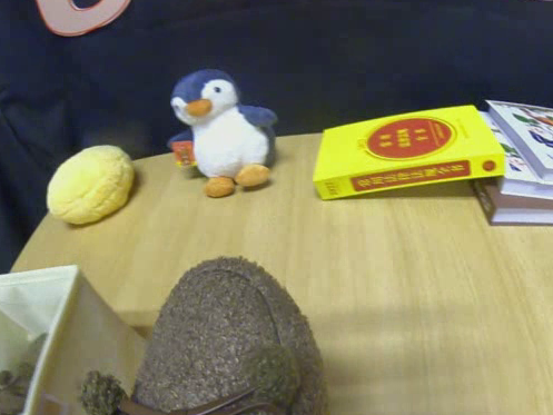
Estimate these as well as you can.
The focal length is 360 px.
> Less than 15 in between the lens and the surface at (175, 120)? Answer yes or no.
no
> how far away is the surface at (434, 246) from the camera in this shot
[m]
Around 0.414 m.
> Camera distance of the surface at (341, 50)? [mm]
Roughly 634 mm from the viewpoint.
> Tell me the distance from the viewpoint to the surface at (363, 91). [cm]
The depth is 68.3 cm.
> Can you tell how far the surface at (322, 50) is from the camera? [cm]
The surface at (322, 50) sits about 64.3 cm away.
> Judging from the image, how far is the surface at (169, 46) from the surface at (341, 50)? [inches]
Estimated: 13.8 in.
